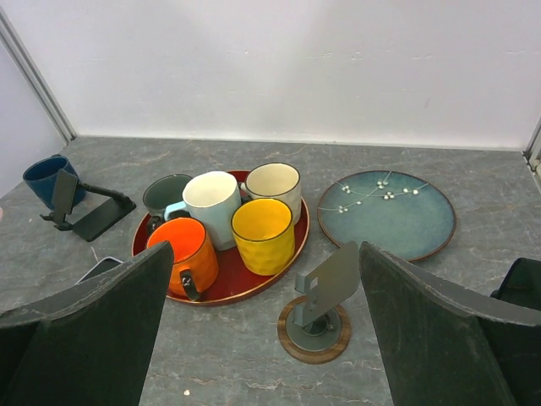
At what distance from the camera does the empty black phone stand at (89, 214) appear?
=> 26.2 in
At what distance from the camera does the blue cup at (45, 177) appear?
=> 27.6 in
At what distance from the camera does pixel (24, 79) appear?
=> 34.2 in
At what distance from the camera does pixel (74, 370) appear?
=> 3.0 in
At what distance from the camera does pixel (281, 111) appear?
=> 30.0 in
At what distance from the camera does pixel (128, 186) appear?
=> 28.7 in
